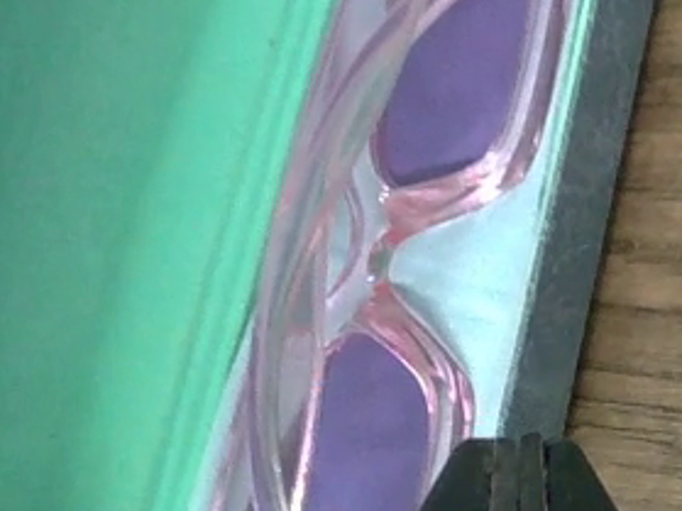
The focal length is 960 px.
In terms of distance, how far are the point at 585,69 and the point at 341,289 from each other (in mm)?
60

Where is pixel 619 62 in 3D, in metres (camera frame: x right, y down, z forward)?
(0.043, -0.029, 0.140)

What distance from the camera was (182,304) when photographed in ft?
0.605

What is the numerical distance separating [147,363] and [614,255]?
0.286ft

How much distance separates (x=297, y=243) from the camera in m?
0.180

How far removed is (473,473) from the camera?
8.5 cm

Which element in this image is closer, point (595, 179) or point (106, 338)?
point (595, 179)

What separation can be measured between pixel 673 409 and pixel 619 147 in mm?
40

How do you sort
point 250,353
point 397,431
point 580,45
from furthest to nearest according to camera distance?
point 250,353 → point 397,431 → point 580,45

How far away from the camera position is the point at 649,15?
0.142 meters

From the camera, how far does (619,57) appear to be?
0.460ft

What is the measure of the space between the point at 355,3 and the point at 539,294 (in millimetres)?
72

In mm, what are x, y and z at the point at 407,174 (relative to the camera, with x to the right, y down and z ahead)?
(12, -14, 165)

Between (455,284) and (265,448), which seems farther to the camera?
(265,448)

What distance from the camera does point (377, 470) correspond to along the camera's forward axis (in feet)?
0.523

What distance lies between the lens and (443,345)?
154 mm

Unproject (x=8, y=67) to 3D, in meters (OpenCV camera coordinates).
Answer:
(-0.050, -0.029, 0.152)

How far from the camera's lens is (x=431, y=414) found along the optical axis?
6.04 inches

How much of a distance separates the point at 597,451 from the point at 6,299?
0.095 m

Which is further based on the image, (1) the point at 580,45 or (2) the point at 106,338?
(2) the point at 106,338

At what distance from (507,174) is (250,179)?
58 mm

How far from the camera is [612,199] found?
0.466ft

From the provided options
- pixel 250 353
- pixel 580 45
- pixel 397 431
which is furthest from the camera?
pixel 250 353
